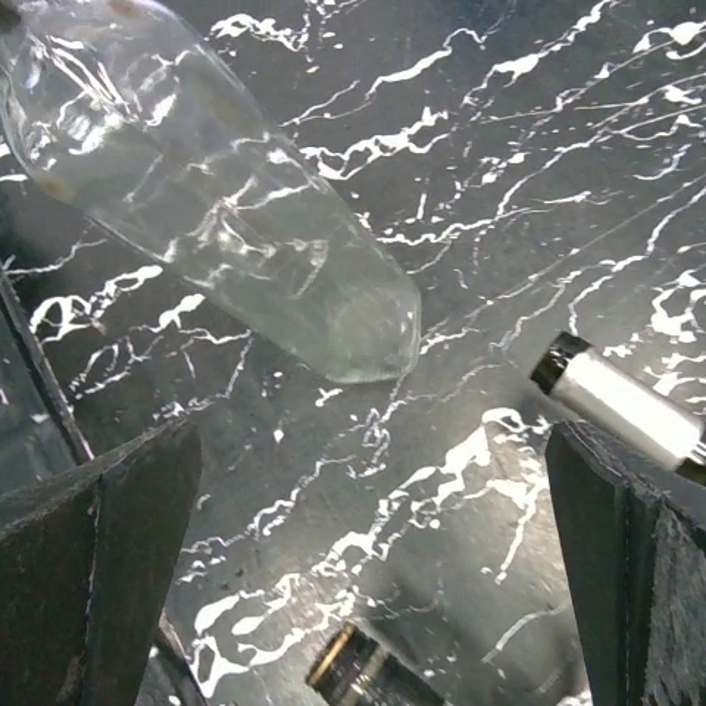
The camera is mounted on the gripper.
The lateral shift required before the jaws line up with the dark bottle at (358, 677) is 11 mm to the left.
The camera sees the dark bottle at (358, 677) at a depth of 239 mm.
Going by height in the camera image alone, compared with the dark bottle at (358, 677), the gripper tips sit higher.
